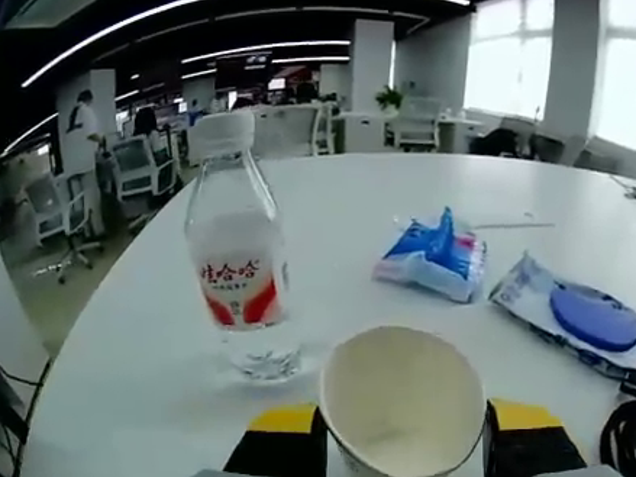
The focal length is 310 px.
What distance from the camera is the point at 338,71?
536.7 centimetres

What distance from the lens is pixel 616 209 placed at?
20.41 inches

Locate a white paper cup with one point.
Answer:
[400, 405]

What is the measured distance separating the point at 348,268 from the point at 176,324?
7.69 inches

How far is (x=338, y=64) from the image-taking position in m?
5.45

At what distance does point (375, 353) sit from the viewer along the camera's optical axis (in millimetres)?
127

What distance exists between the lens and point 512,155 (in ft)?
7.05

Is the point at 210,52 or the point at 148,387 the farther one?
the point at 210,52

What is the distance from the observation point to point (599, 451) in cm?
9.7

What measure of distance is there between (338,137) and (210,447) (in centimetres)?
313.7

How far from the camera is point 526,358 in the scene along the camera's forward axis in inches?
7.43

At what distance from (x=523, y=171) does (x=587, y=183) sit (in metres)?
0.27

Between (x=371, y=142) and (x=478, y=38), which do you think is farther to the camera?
(x=478, y=38)

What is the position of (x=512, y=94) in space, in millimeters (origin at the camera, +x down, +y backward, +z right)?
(-1839, -2874, 2180)

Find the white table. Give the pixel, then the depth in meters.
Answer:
(336, 200), 0.546 meters

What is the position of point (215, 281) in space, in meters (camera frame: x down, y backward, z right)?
(0.021, -0.157, -0.056)

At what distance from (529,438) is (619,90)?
119.59 inches

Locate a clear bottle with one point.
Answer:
(238, 273)

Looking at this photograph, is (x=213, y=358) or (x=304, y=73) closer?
(x=213, y=358)

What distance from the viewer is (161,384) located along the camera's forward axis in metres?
0.21
